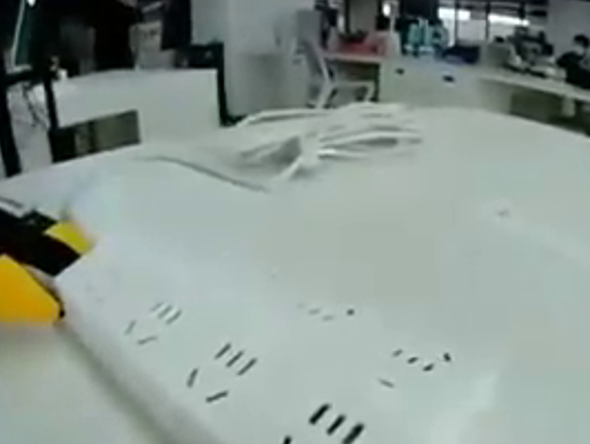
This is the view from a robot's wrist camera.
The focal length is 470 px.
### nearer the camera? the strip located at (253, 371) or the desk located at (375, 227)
the strip

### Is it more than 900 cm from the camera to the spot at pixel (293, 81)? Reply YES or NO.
NO

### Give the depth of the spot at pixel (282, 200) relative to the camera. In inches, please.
15.2 in

